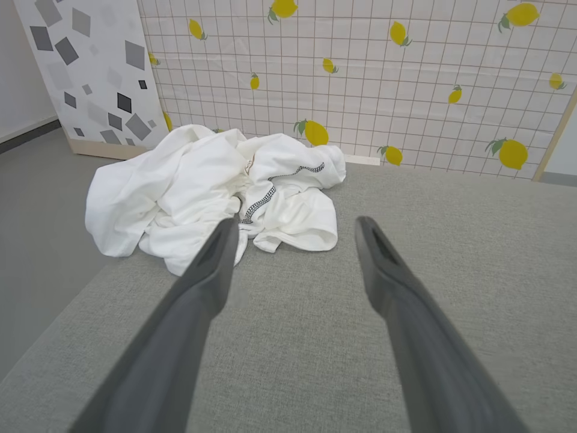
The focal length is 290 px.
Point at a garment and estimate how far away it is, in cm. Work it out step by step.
Location: (161, 197)
Edge pixels: (89, 189), (335, 215)
Span in pixels = √((335 - 89)² + (215 - 189)²) = 247 px
Real span ≈ 26.4 cm
Distance = focal length · real span / span in pixels = 290 · 26.4 / 247 = 31.0 cm
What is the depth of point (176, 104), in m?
1.04
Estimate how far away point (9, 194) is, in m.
1.13
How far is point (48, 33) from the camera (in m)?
1.00
